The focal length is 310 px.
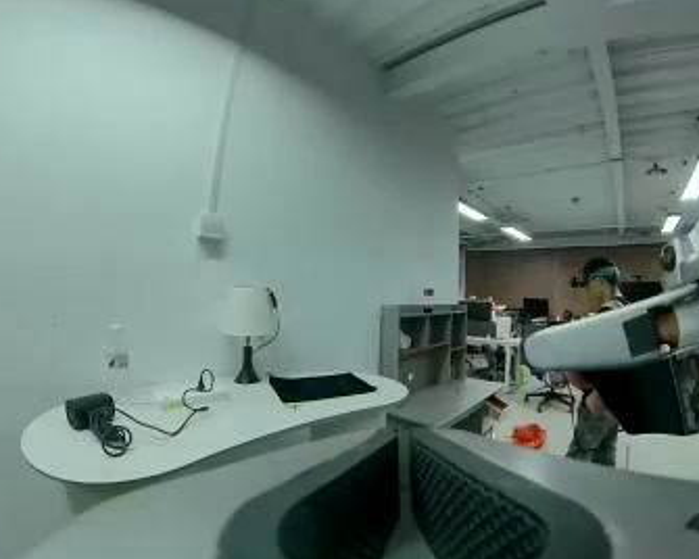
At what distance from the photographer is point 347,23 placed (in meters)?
1.519

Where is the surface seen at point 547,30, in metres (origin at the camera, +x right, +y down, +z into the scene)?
(0.920, -1.243, 1.106)

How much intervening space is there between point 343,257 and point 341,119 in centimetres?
76.2

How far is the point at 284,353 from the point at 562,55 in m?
2.351

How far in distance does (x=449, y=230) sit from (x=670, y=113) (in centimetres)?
213.5

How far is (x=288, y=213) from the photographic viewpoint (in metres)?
1.436

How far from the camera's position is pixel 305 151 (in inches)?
58.43

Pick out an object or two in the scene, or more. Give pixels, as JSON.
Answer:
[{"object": "dryer", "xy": [94, 414]}]

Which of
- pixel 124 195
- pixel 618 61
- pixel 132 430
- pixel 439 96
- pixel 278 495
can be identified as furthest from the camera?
pixel 439 96

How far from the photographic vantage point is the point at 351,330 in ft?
5.584

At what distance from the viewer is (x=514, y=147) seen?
2689mm

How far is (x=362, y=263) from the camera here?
175.6 centimetres

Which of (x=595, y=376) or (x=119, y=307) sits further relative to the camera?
(x=119, y=307)

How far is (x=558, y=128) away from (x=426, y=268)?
1.768 meters

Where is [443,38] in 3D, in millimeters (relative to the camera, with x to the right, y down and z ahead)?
(503, -1425, 1524)

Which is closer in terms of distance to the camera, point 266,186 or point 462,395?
point 266,186

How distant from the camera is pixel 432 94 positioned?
2.130 meters

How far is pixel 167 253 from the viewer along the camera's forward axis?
1.091 meters
